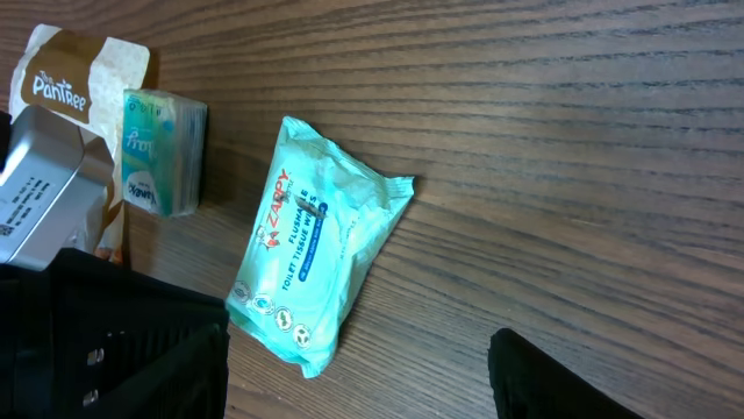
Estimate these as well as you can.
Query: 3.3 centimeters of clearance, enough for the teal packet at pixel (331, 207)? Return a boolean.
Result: False
